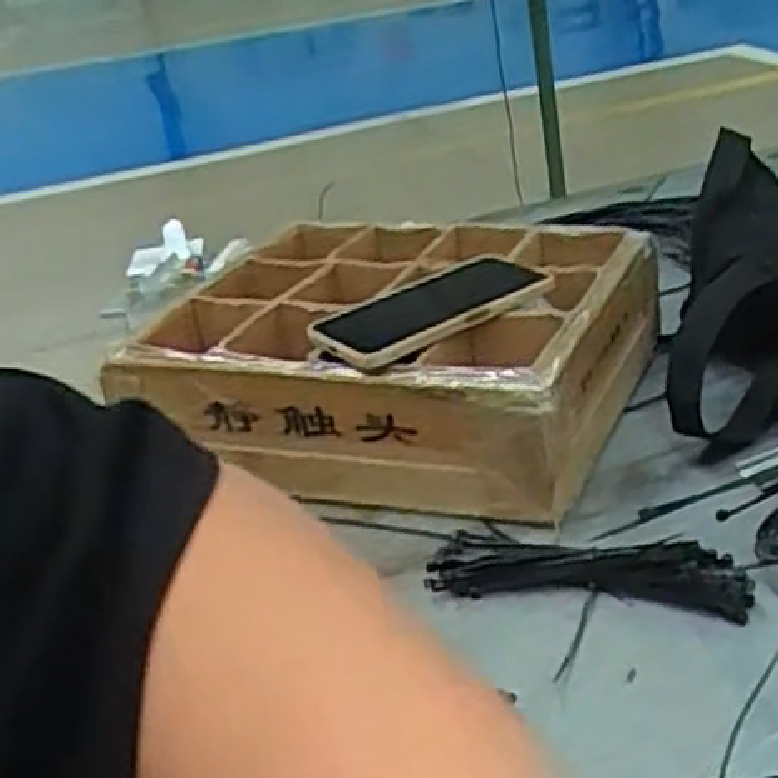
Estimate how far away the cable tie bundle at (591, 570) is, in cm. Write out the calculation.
Edges: (434, 554), (754, 587)
Physical size ~ 18.7 cm
Size in pixels = sqrt((754 - 434)**2 + (587 - 554)**2) = 322 px
Focal length ~ 1080 px
Distance = focal length * physical size / size in pixels = 1080 * 18.7 / 322 = 62.7 cm
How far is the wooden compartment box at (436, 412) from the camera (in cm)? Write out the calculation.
Edges: (103, 363), (634, 391)
Physical size ~ 41.1 cm
Size in pixels = sqrt((634 - 103)**2 + (391 - 363)**2) = 532 px
Distance = focal length * physical size / size in pixels = 1080 * 41.1 / 532 = 83.4 cm
